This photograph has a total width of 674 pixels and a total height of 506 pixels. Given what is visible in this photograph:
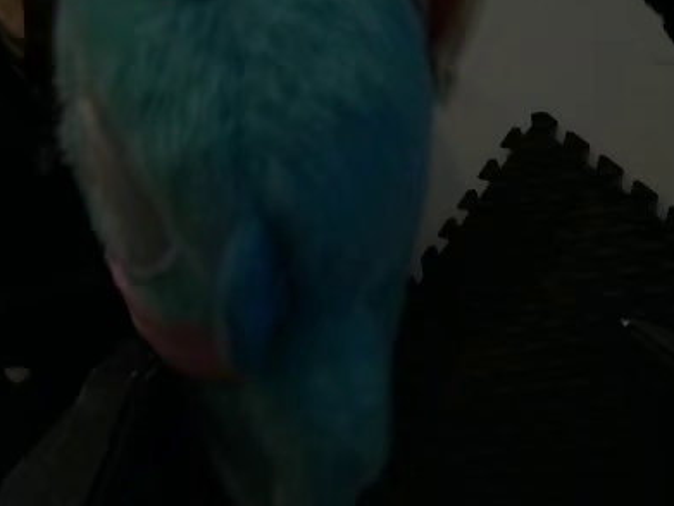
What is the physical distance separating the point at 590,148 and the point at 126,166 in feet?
2.694

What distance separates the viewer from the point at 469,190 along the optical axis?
0.911 metres

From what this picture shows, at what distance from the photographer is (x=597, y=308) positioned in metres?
0.805

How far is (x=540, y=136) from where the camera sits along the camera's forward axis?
2.759 ft

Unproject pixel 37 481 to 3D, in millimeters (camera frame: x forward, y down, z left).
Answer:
(73, 24, 32)

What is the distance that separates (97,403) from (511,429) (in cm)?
83.4

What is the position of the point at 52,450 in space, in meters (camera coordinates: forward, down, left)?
(0.077, 0.022, 0.032)

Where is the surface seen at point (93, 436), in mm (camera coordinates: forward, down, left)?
(77, 20, 27)

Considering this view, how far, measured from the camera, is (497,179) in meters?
0.878

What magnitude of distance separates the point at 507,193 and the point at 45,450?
0.830 m

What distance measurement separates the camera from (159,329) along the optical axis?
81 mm

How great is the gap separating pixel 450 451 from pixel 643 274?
1.078 feet

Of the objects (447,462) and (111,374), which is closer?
(111,374)

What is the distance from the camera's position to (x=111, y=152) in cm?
7.1

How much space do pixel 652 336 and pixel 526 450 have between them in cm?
79.4

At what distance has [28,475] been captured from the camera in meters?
0.075

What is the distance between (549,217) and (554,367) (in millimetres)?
182

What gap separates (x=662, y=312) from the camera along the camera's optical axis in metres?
0.774

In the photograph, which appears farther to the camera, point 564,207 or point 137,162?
point 564,207

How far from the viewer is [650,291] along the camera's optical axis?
0.782 m

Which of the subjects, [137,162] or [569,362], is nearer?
[137,162]
